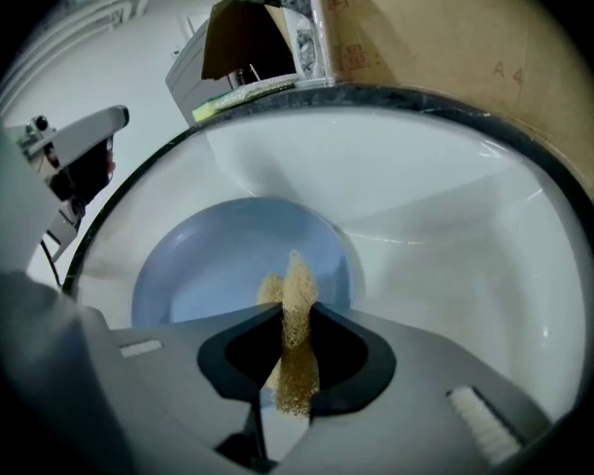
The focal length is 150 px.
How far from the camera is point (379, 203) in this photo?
12.7 centimetres

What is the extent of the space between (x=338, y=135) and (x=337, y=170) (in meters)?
0.034

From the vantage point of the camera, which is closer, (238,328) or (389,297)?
(238,328)

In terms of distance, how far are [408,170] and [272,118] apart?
0.140 m

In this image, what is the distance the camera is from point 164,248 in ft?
0.573

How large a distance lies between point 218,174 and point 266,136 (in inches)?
5.86

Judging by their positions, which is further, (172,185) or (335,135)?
(172,185)

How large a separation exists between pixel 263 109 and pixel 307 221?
5.41 inches

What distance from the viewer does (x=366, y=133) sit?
8.9 cm

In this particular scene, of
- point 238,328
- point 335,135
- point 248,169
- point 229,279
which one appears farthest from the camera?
point 248,169

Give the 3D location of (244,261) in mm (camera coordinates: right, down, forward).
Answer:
(-72, 33, 193)

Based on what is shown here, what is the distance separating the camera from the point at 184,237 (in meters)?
0.189

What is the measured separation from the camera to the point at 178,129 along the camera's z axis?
55.0 centimetres

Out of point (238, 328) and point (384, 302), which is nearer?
point (238, 328)

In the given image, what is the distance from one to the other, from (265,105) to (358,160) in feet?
0.340

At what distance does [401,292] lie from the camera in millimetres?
126

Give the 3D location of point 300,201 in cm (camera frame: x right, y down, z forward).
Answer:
(0.5, -4.9, 19.6)

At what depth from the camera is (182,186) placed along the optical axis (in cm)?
21.2

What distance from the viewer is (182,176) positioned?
0.683ft

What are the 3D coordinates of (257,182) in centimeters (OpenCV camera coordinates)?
(-6.4, -8.8, 22.1)

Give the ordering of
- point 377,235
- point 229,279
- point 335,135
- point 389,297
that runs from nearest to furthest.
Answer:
point 335,135 < point 389,297 < point 377,235 < point 229,279

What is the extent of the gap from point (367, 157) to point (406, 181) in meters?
0.038

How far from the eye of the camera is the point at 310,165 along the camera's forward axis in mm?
145
